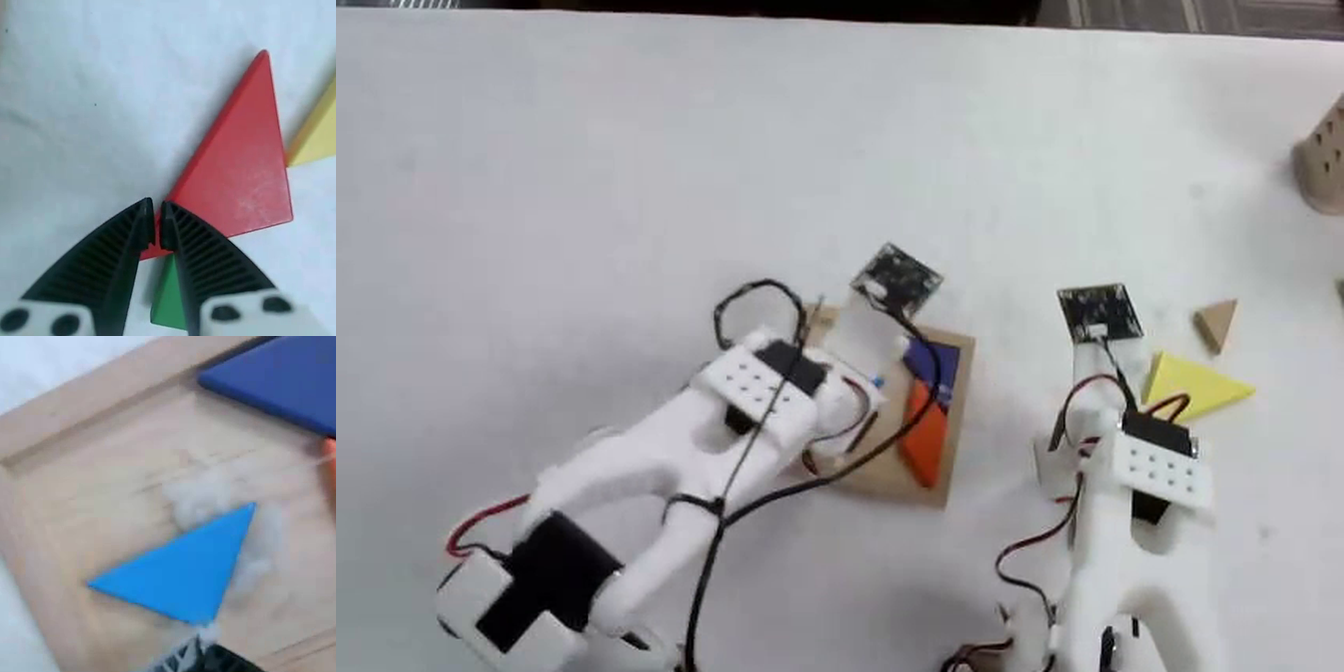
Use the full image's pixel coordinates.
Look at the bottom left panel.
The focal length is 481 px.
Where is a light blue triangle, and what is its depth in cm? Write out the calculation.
Location: (183, 570)
Edge pixels: (170, 540), (210, 622)
Span in the image = √((210 − 170)² + (622 − 540)²) = 91 px
True span ≈ 2.4 cm
Distance from the camera = focal length × true span ÷ span in the image = 481 × 2.4 ÷ 91 = 12.7 cm
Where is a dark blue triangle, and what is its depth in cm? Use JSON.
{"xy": [332, 371], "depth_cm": 11.5}
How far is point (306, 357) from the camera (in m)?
0.12
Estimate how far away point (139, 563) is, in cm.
12.6
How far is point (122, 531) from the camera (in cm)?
12.8
